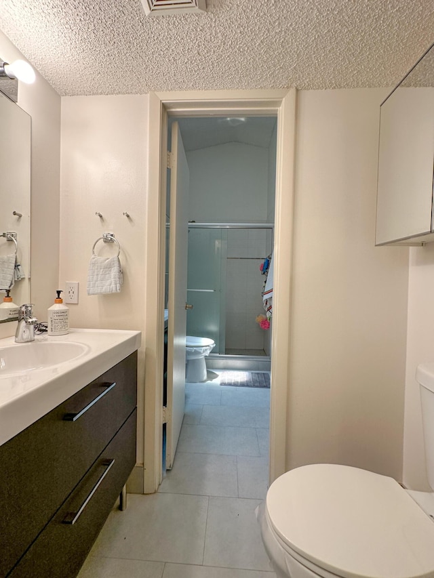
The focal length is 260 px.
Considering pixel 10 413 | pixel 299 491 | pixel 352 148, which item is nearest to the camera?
pixel 10 413

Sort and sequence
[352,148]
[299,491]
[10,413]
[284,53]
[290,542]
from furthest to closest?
[352,148] → [284,53] → [299,491] → [290,542] → [10,413]

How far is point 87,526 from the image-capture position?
839 millimetres

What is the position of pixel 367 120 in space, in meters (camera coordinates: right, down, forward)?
(0.74, -0.84, 1.26)

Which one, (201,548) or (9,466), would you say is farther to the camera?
(201,548)

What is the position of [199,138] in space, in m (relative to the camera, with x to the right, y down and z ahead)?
(-0.23, -1.96, 3.33)

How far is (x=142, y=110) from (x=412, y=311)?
1702mm

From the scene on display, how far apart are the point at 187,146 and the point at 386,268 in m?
3.12

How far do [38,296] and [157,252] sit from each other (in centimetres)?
61

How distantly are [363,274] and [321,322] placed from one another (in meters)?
0.32

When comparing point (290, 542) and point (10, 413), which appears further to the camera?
point (290, 542)

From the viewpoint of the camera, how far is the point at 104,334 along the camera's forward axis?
1.21m

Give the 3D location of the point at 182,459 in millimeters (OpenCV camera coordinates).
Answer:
(-216, 1079, 1611)

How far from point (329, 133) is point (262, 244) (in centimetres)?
243

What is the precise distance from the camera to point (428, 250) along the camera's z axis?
116 centimetres

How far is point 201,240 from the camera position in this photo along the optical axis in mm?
3510

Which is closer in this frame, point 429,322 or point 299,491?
point 299,491

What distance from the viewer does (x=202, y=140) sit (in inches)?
133

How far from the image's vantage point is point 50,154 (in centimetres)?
129

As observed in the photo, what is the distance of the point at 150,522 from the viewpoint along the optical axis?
1190mm

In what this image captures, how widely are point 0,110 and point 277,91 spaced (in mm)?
1222

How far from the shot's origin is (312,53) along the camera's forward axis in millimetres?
1063

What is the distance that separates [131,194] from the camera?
134cm
